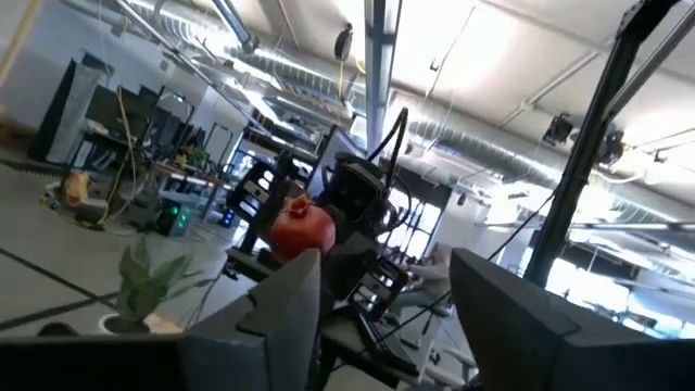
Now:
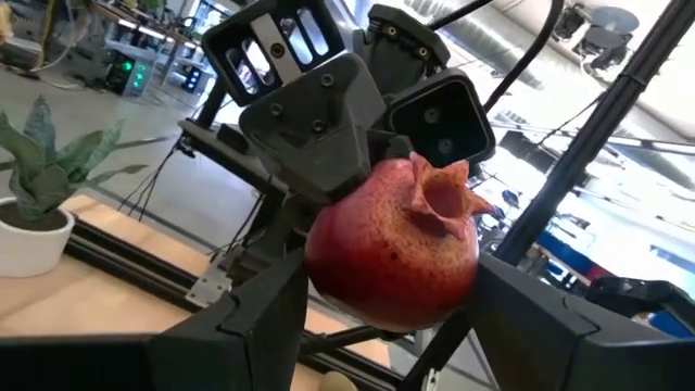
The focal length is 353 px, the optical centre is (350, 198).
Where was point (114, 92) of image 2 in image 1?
[161, 234]
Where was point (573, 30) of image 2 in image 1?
[566, 135]
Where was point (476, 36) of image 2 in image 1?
[480, 149]
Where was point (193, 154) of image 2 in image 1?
[236, 277]
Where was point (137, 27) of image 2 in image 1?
[185, 178]
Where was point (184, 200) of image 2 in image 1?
hidden
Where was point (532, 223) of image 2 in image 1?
hidden
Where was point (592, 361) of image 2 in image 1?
on the gripper
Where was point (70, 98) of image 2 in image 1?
[125, 242]
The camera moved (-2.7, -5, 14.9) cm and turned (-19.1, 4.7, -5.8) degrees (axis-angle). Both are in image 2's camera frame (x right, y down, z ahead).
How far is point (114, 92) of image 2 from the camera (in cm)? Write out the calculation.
Match in image 1: (161, 234)
Lens distortion: small
With the camera's turn undone = (161, 234) rotated by (19.1, -4.7, 5.8) degrees = (118, 91)
Parallax in x = 118 - 114 = 4 px, too small to triangulate
Depth ≈ 430.1 cm
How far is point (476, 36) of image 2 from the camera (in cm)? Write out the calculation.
Match in image 1: (480, 149)
Lens distortion: small
With the camera's turn undone = (480, 149) rotated by (19.1, -4.7, 5.8) degrees = (470, 35)
Parallax in x = 470 - 476 = -6 px, too small to triangulate
Depth ≈ 380.0 cm
